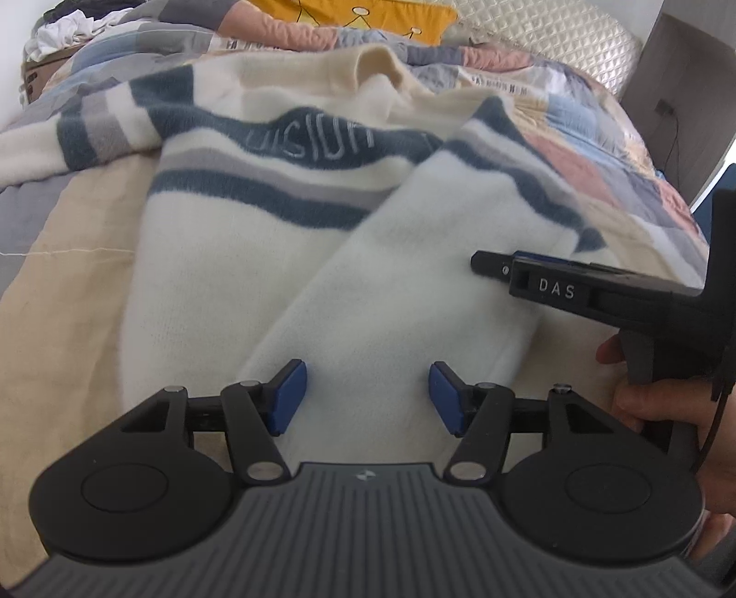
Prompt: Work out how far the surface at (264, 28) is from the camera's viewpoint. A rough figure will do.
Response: 52 cm.

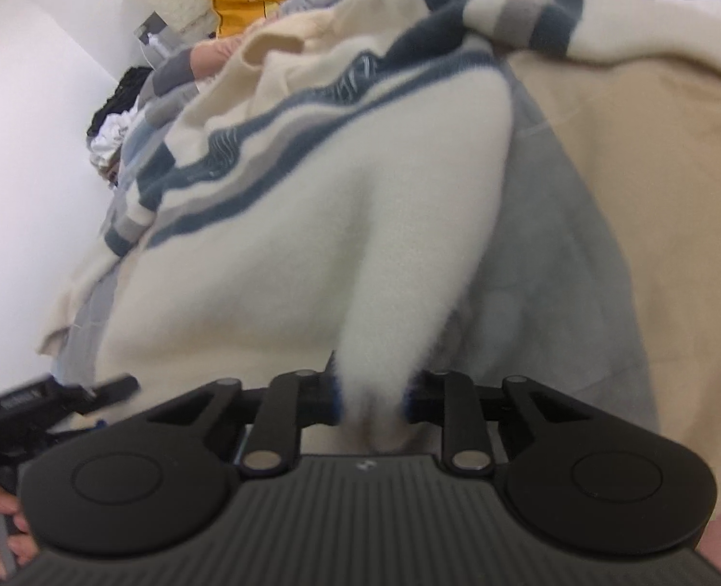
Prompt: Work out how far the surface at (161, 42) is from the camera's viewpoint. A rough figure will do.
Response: 101 cm.

